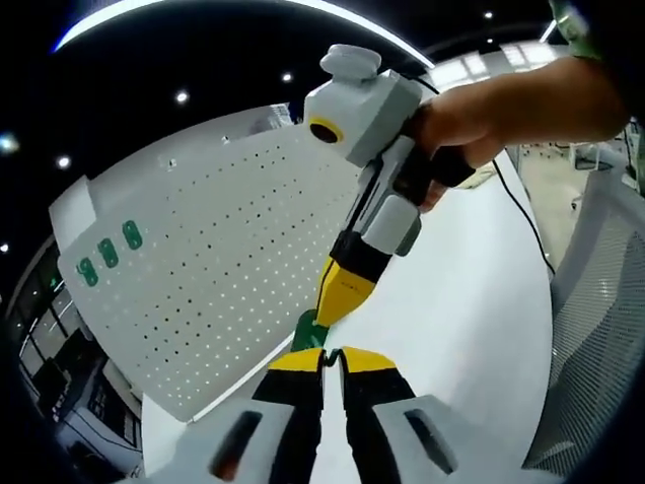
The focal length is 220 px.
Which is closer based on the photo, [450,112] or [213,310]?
[450,112]

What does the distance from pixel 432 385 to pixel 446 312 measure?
12.0 cm

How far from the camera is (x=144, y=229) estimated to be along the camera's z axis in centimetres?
23.9

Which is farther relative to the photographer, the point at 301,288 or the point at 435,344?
the point at 301,288

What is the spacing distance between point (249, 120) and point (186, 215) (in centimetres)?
332.6

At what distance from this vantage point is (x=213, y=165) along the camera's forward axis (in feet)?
1.023

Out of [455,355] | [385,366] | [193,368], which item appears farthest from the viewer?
[193,368]

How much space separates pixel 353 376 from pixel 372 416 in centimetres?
2.5

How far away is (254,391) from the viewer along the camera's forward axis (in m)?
0.284

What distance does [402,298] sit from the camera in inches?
13.63

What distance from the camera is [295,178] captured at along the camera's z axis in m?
0.412

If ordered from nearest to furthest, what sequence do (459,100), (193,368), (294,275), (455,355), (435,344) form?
(459,100)
(455,355)
(435,344)
(193,368)
(294,275)

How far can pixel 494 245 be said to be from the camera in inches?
12.71

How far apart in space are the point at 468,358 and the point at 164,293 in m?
0.421

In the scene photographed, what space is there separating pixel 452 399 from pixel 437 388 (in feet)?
0.083

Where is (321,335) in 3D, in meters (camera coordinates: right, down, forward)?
(-0.001, 0.064, 0.137)

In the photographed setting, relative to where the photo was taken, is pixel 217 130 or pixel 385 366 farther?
pixel 217 130

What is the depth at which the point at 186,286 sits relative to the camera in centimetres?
27.7

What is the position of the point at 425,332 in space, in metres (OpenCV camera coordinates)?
(0.144, 0.126, 0.256)

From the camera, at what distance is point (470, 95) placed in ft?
0.332

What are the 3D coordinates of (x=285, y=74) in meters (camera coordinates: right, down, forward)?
(-0.620, -2.723, 2.669)

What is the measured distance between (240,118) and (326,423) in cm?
358.0

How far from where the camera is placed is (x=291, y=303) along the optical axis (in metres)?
0.392
